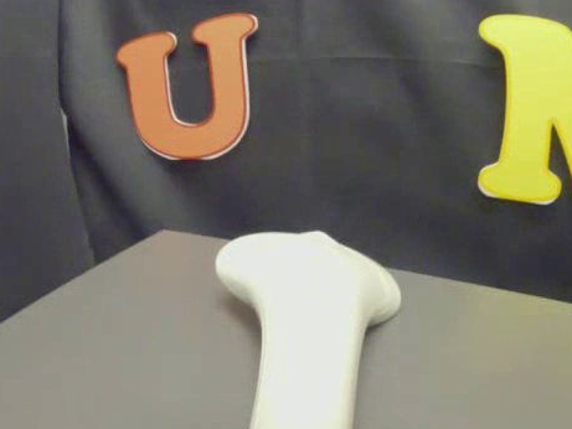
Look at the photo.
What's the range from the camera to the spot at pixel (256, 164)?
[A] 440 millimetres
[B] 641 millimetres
[B]
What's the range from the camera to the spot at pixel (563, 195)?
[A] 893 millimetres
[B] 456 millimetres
[B]
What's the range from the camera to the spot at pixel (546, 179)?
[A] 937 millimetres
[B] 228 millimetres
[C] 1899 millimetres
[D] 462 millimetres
[D]
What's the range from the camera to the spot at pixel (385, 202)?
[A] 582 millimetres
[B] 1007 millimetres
[A]
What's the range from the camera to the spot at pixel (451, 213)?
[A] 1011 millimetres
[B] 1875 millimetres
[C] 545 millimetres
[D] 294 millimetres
[C]
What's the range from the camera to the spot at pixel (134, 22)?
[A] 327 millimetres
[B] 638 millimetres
[B]
